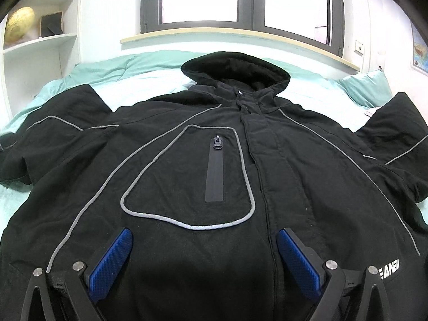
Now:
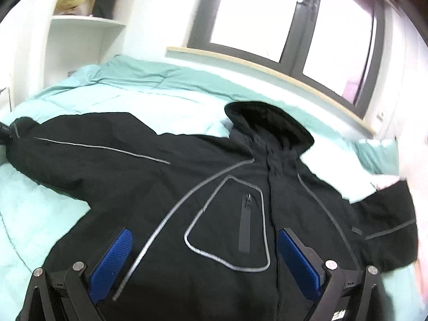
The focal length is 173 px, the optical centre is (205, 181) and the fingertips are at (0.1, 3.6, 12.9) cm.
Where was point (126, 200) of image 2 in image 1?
[65, 174]
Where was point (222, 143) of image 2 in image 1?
[181, 98]
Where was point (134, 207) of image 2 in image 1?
[72, 179]
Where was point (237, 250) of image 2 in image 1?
[202, 202]
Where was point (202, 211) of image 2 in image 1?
[149, 166]
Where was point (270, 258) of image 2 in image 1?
[256, 201]
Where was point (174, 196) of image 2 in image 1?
[119, 157]
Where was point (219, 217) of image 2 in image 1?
[174, 167]
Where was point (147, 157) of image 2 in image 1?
[93, 127]
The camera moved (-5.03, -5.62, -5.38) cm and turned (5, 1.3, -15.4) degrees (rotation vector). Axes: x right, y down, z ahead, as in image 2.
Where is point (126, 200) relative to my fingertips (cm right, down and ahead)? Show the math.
In image 1: (65, 174)
Lens distortion: too large to triangulate
Depth ≈ 18.6 cm
Right of the camera ≈ -9.1 cm
Down from the camera ≈ 2.2 cm
Offset = (right, down, depth) − fingertips = (-9.1, 2.2, 18.6) − (0.1, 3.6, 12.9) = (-9.2, -1.4, 5.7) cm
Is that point where the fingertips would close? no
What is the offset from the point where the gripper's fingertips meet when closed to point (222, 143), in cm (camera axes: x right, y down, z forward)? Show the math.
In image 1: (181, 98)
Lens distortion: too large to triangulate
Depth ≈ 36.2 cm
Right of the camera ≈ 3.7 cm
Down from the camera ≈ -8.0 cm
Offset = (right, down, depth) − fingertips = (3.7, -8.0, 36.2) − (0.1, 3.6, 12.9) = (3.6, -11.6, 23.3) cm
Is that point where the fingertips would close? no
